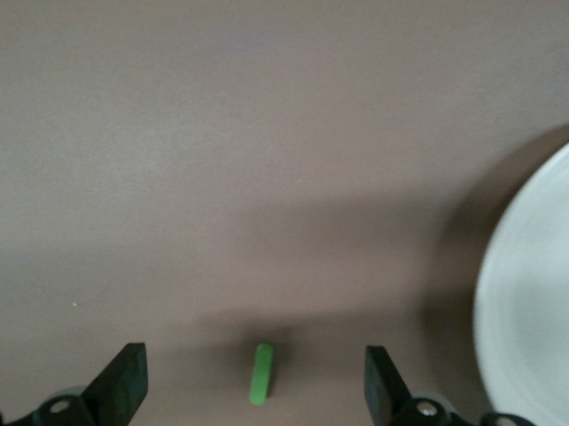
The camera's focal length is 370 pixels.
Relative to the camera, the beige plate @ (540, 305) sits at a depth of 186 mm.
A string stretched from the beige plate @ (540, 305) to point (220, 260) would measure 166 mm.
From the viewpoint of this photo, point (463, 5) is 183 mm away.
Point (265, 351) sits 198 mm from the camera.
